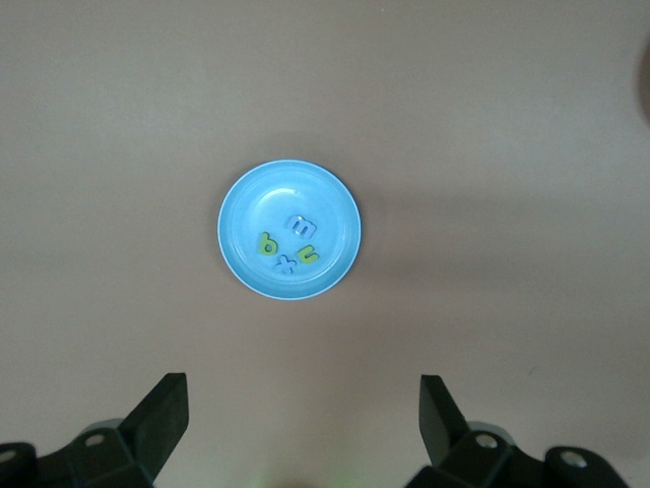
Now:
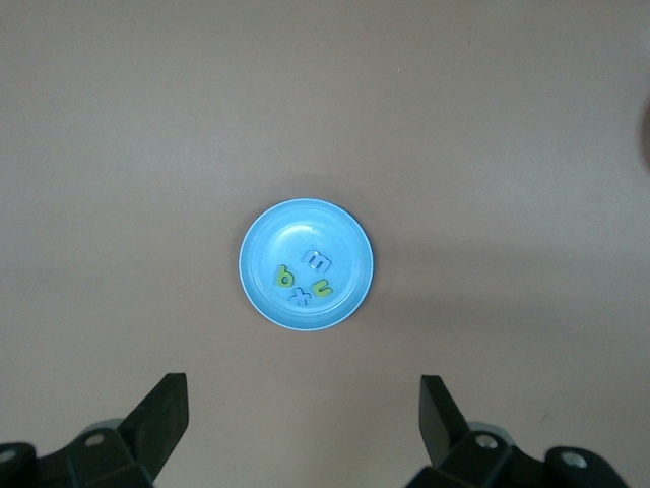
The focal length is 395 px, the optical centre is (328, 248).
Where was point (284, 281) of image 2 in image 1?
[268, 249]
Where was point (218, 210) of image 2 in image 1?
[191, 176]
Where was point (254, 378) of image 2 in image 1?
[242, 350]
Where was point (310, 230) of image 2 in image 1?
[292, 193]
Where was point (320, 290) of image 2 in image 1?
[306, 256]
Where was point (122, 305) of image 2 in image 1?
[94, 283]
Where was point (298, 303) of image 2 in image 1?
[283, 271]
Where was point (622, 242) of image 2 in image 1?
[613, 193]
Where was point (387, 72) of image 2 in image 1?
[369, 13]
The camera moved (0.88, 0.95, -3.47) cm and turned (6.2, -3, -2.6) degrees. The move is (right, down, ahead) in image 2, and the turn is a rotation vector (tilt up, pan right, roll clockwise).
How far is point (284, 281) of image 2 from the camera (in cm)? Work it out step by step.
In image 1: (268, 249)
Lens distortion: small
Without the rotation = (268, 249) rotated by (-6.2, 3, 2.6) degrees = (288, 290)
Shift in y = 290 − 281 = 9 px, too small to triangulate
Depth by eye ≈ 60.7 cm
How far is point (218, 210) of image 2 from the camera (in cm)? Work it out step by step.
In image 1: (191, 176)
Lens distortion: small
Without the rotation = (191, 176) rotated by (-6.2, 3, 2.6) degrees = (218, 215)
Shift in y = 215 − 210 = 5 px, too small to triangulate
Depth by eye ≈ 60.3 cm
